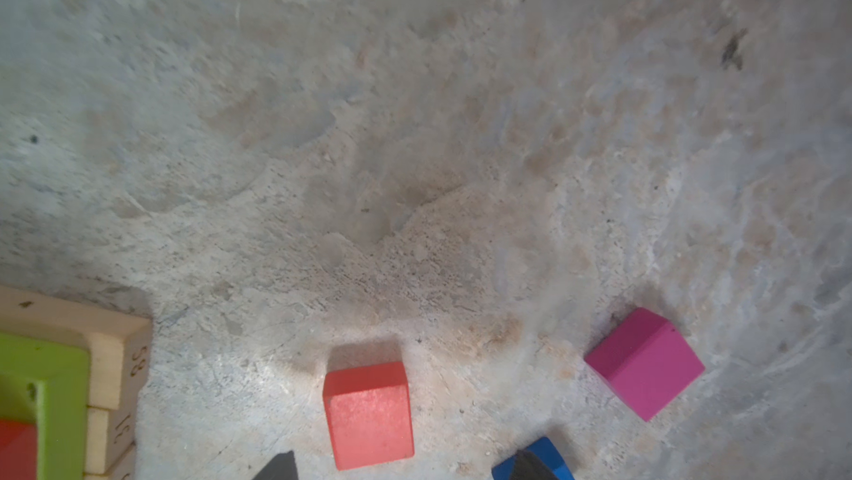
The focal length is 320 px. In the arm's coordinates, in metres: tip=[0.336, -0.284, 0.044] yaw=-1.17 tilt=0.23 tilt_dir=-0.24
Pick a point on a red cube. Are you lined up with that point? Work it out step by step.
Red cube: at (369, 415)
Spot straight below the gripper: (396, 420)
Gap right in the image ~ -0.010 m
Gap up in the image ~ 0.003 m
Image right, in the arm's axes = (cos(yaw), sin(yaw)) = (cos(-1.17), sin(-1.17)) = (0.390, -0.921)
Image up, in the arm's axes = (-sin(yaw), cos(yaw)) = (0.921, 0.390)
Move = gap right * image right + gap up * image up = -0.010 * (0.390, -0.921) + 0.003 * (0.921, 0.390) = (-0.001, 0.010) m
Goal = tip + move = (0.336, -0.284) + (-0.001, 0.010) = (0.335, -0.274) m
Length of the move = sqrt((-0.001)**2 + 0.010**2) = 0.010 m
Lined up (within 0.02 m)? 0.010 < 0.02, so yes
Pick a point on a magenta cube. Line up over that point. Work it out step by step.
Magenta cube: at (644, 365)
Spot straight below the gripper: (396, 420)
Gap right in the image ~ 0.094 m
Gap up in the image ~ 0.014 m
Image right, in the arm's axes = (cos(yaw), sin(yaw)) = (cos(-1.17), sin(-1.17)) = (0.390, -0.921)
Image up, in the arm's axes = (-sin(yaw), cos(yaw)) = (0.921, 0.390)
Move = gap right * image right + gap up * image up = 0.094 * (0.390, -0.921) + 0.014 * (0.921, 0.390) = (0.050, -0.081) m
Goal = tip + move = (0.336, -0.284) + (0.050, -0.081) = (0.386, -0.365) m
Length of the move = sqrt(0.050**2 + (-0.081)**2) = 0.095 m
Lined up to begin with (within 0.02 m)? 0.095 >= 0.02, so no
